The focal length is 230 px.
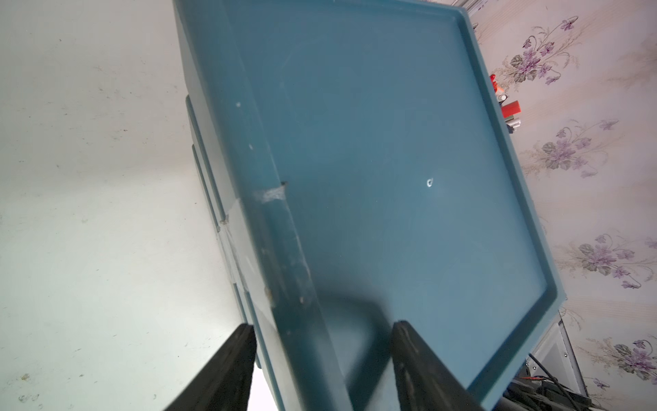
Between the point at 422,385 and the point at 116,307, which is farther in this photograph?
the point at 116,307

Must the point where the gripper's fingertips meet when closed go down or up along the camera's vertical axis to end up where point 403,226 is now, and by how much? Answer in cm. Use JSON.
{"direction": "up", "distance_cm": 4.0}

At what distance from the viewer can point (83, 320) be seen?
0.705ft

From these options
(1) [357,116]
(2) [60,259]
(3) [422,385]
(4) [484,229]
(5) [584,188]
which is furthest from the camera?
(5) [584,188]

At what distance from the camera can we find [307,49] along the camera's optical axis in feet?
0.326

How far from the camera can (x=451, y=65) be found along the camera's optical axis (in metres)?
0.153

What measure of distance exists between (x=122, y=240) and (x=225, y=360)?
24.3 centimetres

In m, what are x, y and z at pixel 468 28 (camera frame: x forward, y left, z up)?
(0.163, -0.102, 0.116)

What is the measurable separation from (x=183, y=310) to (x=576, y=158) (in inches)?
32.12

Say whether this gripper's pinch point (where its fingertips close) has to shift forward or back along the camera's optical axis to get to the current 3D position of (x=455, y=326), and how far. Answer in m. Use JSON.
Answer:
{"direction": "forward", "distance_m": 0.018}

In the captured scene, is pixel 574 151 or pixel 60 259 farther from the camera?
pixel 574 151

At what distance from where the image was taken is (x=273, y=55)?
0.299ft

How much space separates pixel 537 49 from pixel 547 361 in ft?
2.286

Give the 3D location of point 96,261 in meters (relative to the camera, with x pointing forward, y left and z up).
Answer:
(0.226, 0.225, -0.054)

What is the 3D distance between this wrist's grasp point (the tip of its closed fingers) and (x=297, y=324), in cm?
3.0

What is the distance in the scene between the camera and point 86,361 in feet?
0.692

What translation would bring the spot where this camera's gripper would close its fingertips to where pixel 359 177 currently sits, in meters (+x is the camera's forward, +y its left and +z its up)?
(0.006, -0.015, 0.061)

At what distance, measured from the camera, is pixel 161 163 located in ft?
0.873

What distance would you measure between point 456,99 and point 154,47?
1.138 feet

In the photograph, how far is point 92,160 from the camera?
0.783 feet

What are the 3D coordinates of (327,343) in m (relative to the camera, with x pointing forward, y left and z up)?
(0.074, -0.001, -0.042)

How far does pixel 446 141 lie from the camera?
136 mm

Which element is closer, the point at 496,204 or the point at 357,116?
the point at 357,116

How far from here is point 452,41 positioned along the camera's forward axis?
0.159 m

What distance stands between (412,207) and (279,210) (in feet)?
0.233

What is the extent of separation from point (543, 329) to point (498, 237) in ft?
0.196

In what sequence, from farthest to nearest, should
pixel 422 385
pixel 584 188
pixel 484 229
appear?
1. pixel 584 188
2. pixel 484 229
3. pixel 422 385
